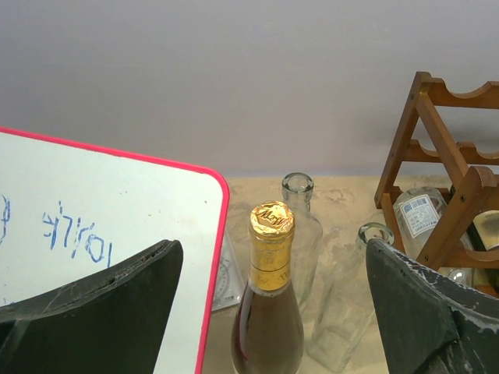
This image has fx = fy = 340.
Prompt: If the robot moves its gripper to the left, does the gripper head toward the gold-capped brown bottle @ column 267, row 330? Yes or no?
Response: Yes

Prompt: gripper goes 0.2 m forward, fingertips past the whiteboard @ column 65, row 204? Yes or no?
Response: Yes

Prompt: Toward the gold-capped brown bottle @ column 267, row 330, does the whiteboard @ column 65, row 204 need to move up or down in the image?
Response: Down

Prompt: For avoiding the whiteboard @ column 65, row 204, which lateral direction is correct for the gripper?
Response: Right

